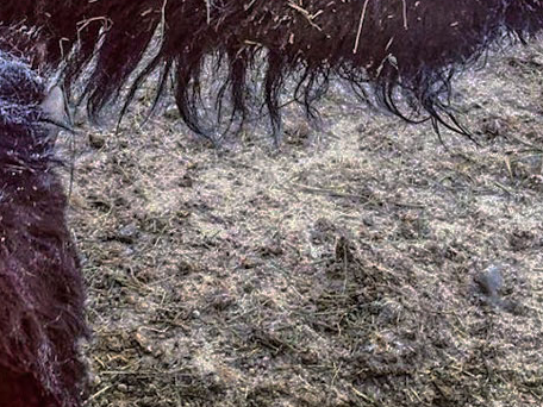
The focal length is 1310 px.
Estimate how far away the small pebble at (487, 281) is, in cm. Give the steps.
Opposite edges: (490, 264), (490, 297)
Actual span ~ 10.1 cm
Span in pixels = 297 - 264 = 33 px
Depth = focal length * actual span / span in pixels = 1310 * 10.1 / 33 = 400.9 cm
